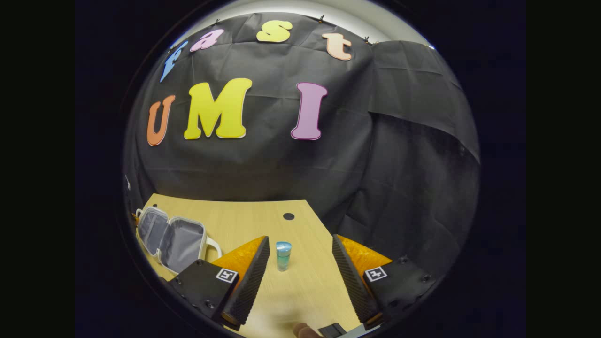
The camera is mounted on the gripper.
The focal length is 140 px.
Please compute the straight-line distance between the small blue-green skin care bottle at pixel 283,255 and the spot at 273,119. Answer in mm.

590 millimeters

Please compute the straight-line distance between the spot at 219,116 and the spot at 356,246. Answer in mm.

673 millimeters

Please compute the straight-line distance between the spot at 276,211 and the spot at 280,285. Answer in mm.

397 millimeters

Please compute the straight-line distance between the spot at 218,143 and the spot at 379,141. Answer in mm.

876 millimeters

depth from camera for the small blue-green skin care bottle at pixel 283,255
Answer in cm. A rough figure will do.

32 centimeters

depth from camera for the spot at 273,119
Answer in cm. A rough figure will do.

57 centimeters

